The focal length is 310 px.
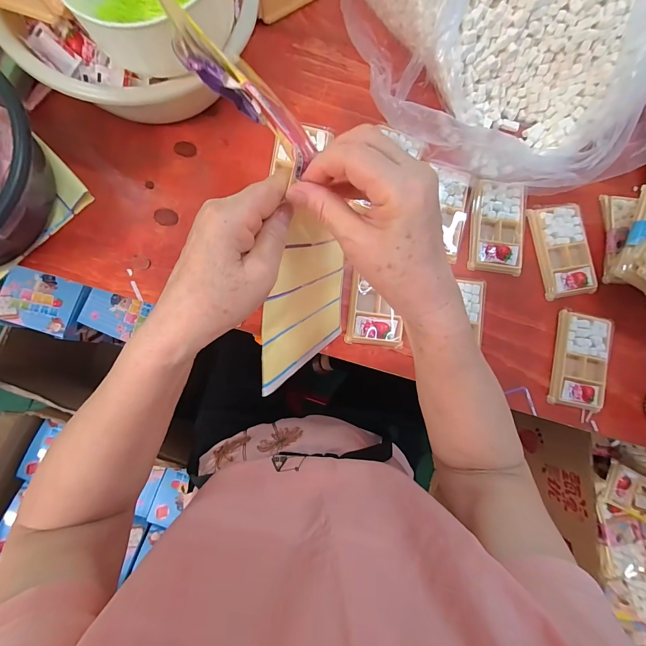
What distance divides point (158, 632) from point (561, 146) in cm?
68.8

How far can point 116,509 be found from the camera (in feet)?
0.872

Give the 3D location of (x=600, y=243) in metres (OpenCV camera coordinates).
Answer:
(0.432, -0.124, 0.490)

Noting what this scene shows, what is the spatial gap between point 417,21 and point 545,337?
463mm

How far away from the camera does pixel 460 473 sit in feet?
1.005

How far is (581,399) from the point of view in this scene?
1.459 feet

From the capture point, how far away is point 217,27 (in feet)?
1.026

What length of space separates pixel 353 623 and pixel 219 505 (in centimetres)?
15.7

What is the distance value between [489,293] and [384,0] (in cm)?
43.1

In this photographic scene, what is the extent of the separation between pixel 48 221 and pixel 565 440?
918 mm

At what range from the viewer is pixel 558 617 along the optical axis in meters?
0.191

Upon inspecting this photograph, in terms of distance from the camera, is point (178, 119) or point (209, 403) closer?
point (178, 119)

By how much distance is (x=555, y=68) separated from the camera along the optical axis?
1.483 ft

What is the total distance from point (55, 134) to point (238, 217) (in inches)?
16.33

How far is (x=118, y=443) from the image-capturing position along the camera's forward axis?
0.231m

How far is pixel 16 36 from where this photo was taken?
13.22 inches

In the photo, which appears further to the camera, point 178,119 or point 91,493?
point 178,119

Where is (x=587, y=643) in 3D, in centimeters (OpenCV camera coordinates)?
(15.0, 18.2, 17.9)

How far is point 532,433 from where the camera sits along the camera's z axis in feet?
2.266

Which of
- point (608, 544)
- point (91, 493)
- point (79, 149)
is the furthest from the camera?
point (608, 544)

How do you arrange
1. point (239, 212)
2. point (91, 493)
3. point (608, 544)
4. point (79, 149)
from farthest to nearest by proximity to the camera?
point (608, 544) → point (79, 149) → point (91, 493) → point (239, 212)

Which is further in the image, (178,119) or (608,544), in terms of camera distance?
(608,544)

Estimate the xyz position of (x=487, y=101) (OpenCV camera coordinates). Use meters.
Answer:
(0.242, -0.325, 0.462)
